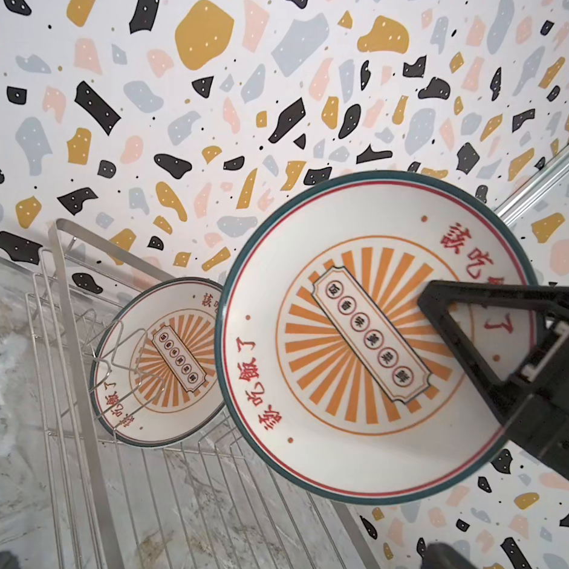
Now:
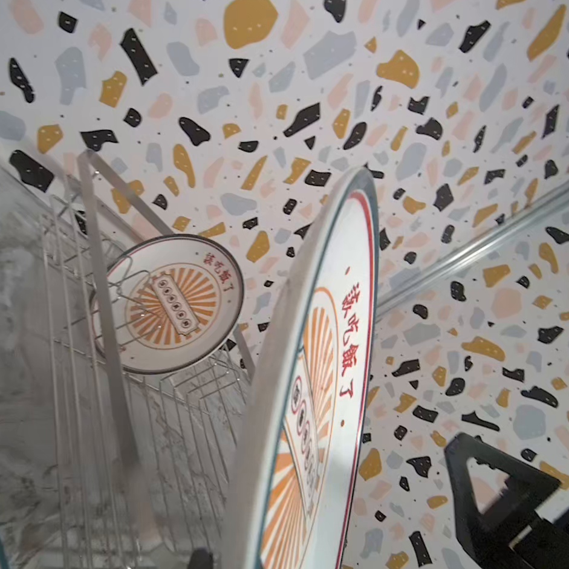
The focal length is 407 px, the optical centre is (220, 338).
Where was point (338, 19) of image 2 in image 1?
[302, 5]
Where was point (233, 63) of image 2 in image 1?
[197, 84]
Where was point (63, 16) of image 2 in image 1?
[11, 90]
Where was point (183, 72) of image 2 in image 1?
[147, 109]
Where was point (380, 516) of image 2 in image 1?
[463, 525]
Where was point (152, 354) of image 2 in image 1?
[161, 420]
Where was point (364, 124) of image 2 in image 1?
[357, 106]
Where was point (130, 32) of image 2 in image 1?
[82, 85]
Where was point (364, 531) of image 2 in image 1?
[448, 544]
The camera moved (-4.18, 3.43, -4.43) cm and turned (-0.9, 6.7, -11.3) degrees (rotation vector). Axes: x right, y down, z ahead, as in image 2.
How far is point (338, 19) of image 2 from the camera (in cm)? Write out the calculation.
Match in image 1: (302, 5)
Lens distortion: small, but non-square pixels can throw off triangulation
Depth by eye ≈ 49.9 cm
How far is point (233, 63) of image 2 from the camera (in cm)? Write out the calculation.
Match in image 1: (197, 84)
Lens distortion: small, but non-square pixels can throw off triangulation
Depth by eye ≈ 50.2 cm
